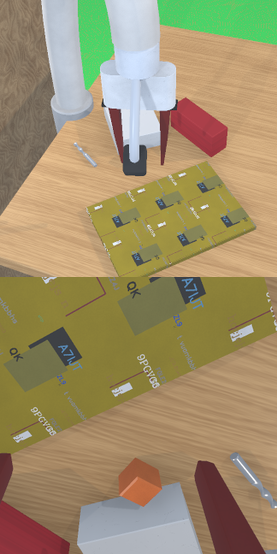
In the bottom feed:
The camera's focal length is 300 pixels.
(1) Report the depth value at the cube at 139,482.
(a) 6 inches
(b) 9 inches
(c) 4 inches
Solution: (b)
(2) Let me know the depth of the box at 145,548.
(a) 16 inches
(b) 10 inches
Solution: (b)
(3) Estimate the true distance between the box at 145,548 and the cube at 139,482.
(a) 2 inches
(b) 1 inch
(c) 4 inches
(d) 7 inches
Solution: (a)
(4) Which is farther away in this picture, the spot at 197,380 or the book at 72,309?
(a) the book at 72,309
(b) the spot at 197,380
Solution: (b)
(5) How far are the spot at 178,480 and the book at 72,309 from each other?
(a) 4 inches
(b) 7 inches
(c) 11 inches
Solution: (b)
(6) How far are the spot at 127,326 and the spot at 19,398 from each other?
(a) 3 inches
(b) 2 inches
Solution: (a)
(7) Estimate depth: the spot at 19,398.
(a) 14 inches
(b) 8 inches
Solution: (b)
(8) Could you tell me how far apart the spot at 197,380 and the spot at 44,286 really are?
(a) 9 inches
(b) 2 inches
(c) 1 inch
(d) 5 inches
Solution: (d)
